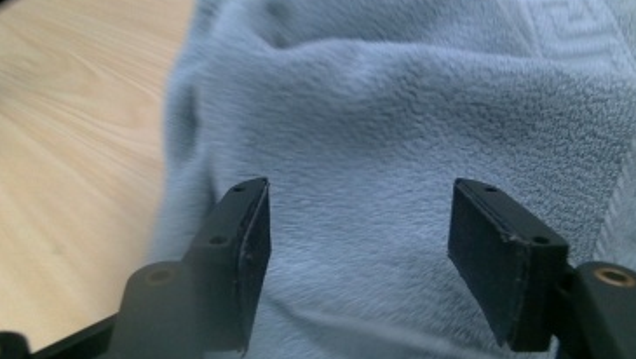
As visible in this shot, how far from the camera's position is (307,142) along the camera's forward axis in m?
0.147

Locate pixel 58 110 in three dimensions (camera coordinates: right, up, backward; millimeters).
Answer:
(-206, 55, -304)

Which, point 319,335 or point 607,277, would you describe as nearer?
point 607,277

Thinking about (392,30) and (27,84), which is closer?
(392,30)

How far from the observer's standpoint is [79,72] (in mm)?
331

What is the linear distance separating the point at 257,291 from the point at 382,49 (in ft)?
0.336

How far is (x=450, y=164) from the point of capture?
5.50 inches

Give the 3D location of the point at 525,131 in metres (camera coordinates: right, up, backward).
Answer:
(0.075, 0.017, -0.135)

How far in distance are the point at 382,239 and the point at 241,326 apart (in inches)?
2.87

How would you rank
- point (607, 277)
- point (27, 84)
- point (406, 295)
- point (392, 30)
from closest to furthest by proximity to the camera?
1. point (607, 277)
2. point (406, 295)
3. point (392, 30)
4. point (27, 84)

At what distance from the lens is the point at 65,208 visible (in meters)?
0.238

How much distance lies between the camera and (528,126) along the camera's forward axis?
13.4cm

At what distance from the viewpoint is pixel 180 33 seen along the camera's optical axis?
0.328 m

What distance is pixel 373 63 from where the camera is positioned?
0.141 meters

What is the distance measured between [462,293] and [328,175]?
6.4cm

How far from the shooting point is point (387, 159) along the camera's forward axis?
0.144 metres

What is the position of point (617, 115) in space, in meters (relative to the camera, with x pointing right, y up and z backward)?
(0.103, 0.022, -0.126)

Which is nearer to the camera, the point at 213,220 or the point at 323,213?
the point at 213,220

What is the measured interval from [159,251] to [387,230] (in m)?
0.099

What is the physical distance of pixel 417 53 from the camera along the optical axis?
14.0 cm

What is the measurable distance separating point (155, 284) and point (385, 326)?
0.083 metres

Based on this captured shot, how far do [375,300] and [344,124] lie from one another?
0.211ft

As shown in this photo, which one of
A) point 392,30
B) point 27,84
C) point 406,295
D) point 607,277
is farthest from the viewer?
point 27,84
